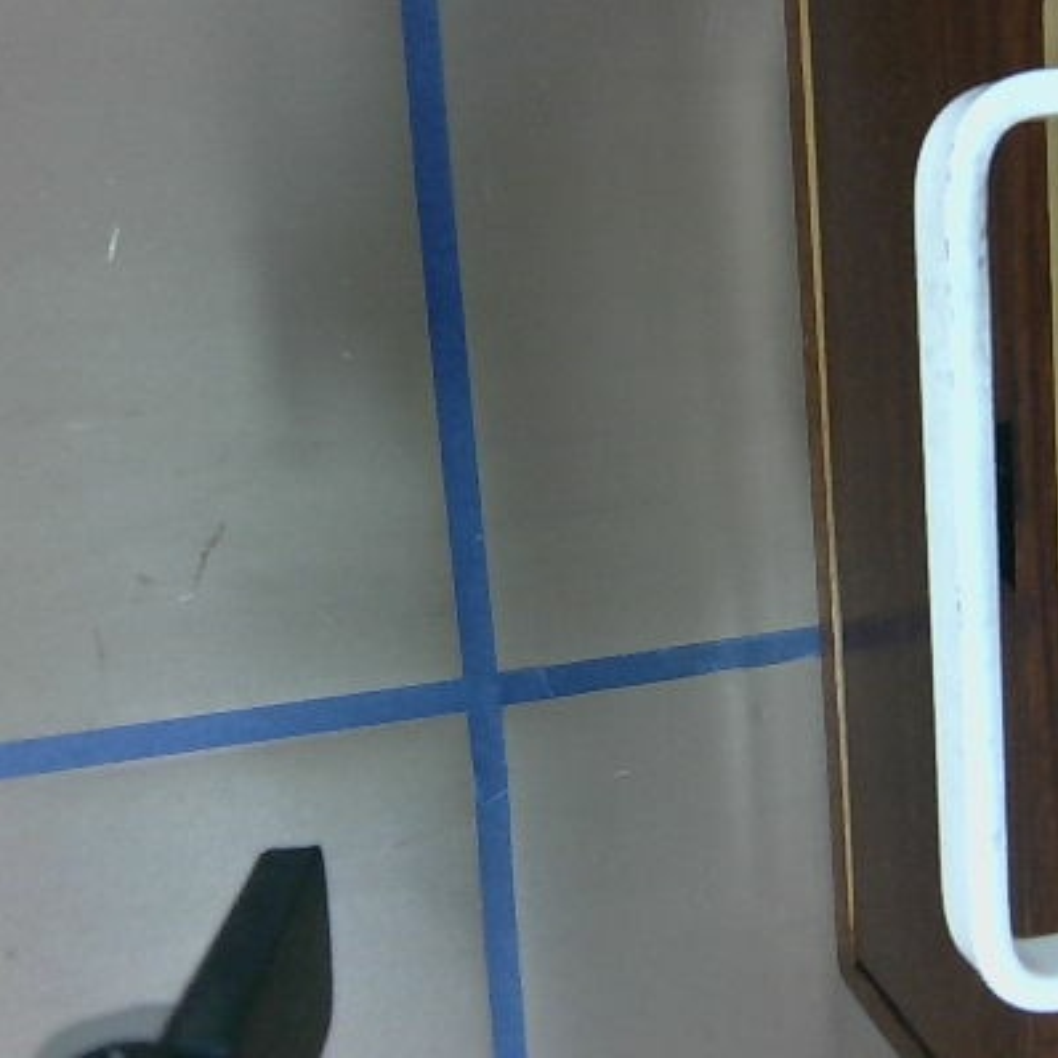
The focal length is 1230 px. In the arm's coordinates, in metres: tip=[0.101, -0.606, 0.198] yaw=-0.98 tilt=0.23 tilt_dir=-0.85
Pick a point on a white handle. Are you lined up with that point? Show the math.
White handle: pixel (1027, 971)
Spot straight below the gripper: (494, 574)
Offset right in the picture: about 0.074 m
Offset up in the picture: about -0.047 m
Picture right, in the arm's axes = (cos(yaw), sin(yaw)) = (cos(-0.98), sin(-0.98)) = (0.557, -0.830)
Picture up, in the arm's axes = (-sin(yaw), cos(yaw)) = (0.830, 0.557)
Move = offset right * picture right + offset up * picture up = 0.074 * (0.557, -0.830) + (-0.047) * (0.830, 0.557) = (0.002, -0.088) m
New position = tip + move = (0.101, -0.606) + (0.002, -0.088) = (0.103, -0.694) m
Length of the move = sqrt(0.002^2 + (-0.088)^2) = 0.088 m
Lined up (within 0.02 m)? 0.088 >= 0.02, so no
